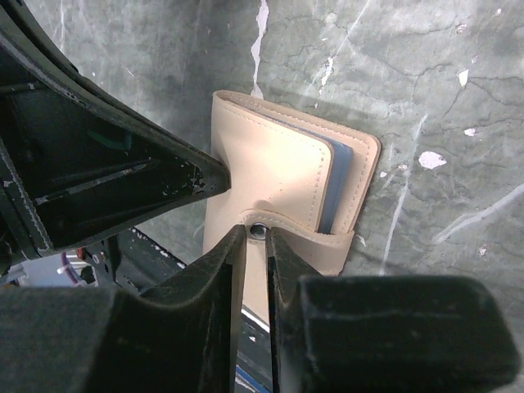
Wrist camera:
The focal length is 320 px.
The gripper needs to line up with the card holder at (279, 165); what side-to-side move does that take? Use centimeters. Right: 0.8 centimeters.
What advance is still needed to bring the fingertips level with the card holder? Use centimeters. 1.4 centimeters.
